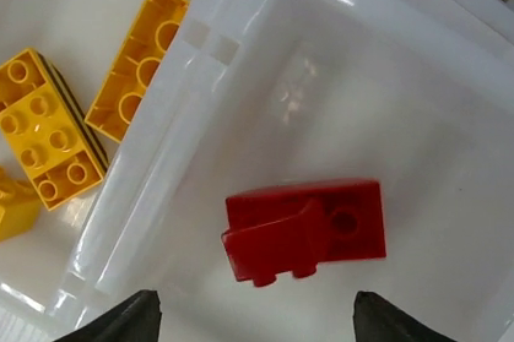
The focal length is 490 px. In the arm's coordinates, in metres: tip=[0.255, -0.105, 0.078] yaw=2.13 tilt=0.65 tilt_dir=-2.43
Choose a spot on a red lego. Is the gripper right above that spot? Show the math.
Red lego: pixel (296, 227)
Spot straight below the gripper: (267, 267)
Offset right in the picture ~ 0.011 m
Offset up in the picture ~ 0.016 m
Picture right, in the arm's axes = (cos(yaw), sin(yaw)) = (cos(2.13), sin(2.13)) = (-0.531, 0.848)
Picture up, in the arm's axes = (-sin(yaw), cos(yaw)) = (-0.848, -0.531)
Move = offset right * picture right + offset up * picture up = 0.011 * (-0.531, 0.848) + 0.016 * (-0.848, -0.531) = (-0.019, 0.001) m
Goal = tip + move = (0.255, -0.105) + (-0.019, 0.001) = (0.236, -0.104) m
Distance to move = sqrt((-0.019)**2 + 0.001**2) = 0.019 m
Lined up (within 0.02 m)? 0.019 < 0.02, so yes
